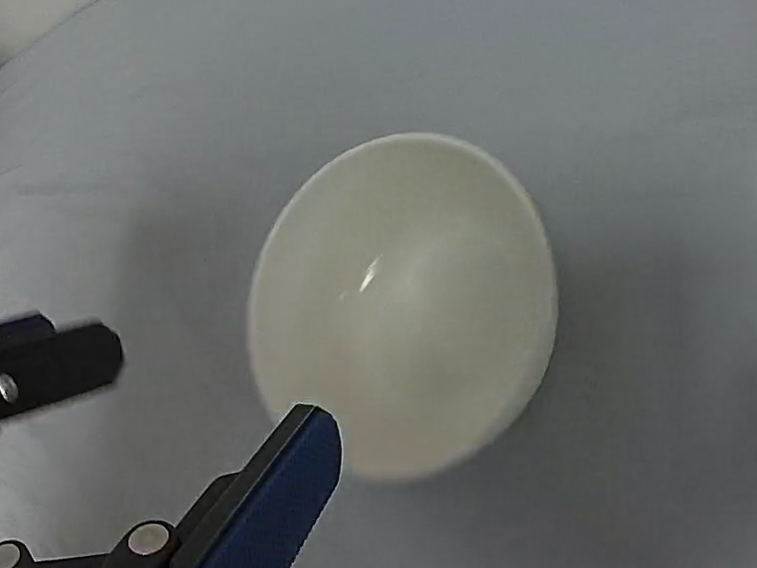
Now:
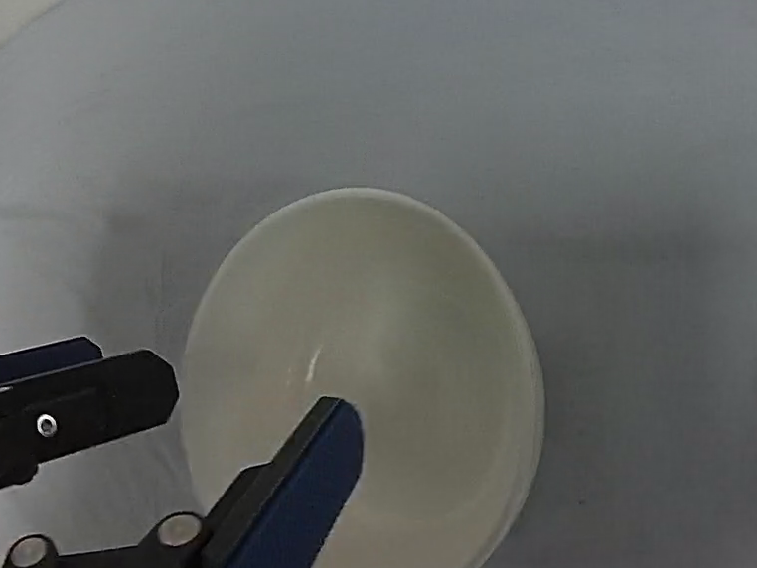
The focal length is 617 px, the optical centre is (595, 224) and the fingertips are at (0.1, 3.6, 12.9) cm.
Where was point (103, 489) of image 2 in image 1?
[142, 428]
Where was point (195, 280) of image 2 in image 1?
[250, 226]
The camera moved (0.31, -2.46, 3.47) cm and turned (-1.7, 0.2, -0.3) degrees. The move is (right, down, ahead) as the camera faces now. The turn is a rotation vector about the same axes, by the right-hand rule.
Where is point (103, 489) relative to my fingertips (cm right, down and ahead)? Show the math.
In image 1: (142, 428)
Lens distortion: too large to triangulate
Depth by eye ≈ 16.9 cm
Right of the camera ≈ -19.6 cm
Down from the camera ≈ 10.6 cm
Offset = (right, down, depth) - fingertips = (-19.6, 10.6, 16.9) - (0.1, 3.6, 12.9) = (-19.7, 7.0, 4.0) cm
Between the fingers? no
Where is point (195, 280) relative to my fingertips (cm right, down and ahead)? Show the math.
In image 1: (250, 226)
Lens distortion: too large to triangulate
Depth by eye ≈ 19.1 cm
Right of the camera ≈ -14.7 cm
Down from the camera ≈ 2.1 cm
Offset = (right, down, depth) - fingertips = (-14.7, 2.1, 19.1) - (0.1, 3.6, 12.9) = (-14.8, -1.5, 6.2) cm
Between the fingers? no
